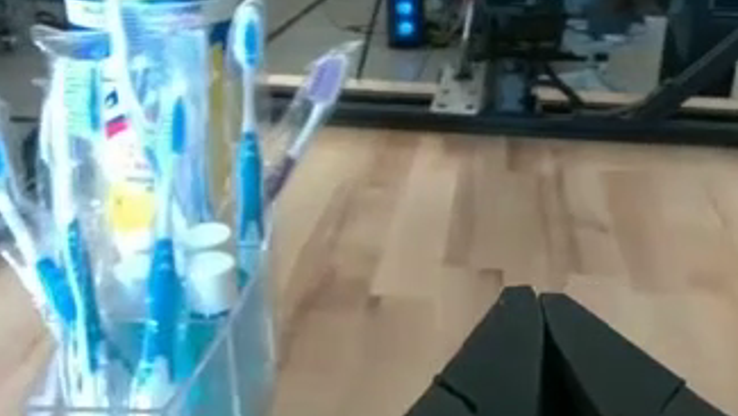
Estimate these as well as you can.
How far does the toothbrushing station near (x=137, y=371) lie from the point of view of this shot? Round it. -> Looks like 13 inches.
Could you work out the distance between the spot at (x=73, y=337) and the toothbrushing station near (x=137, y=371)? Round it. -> Roughly 1 inch.
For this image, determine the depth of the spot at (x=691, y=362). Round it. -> I'd estimate 15 inches.
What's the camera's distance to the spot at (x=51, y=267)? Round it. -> Approximately 12 inches.
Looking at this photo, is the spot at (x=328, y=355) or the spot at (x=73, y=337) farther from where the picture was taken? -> I think the spot at (x=328, y=355).
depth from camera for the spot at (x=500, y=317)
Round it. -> Roughly 4 inches from the viewpoint.
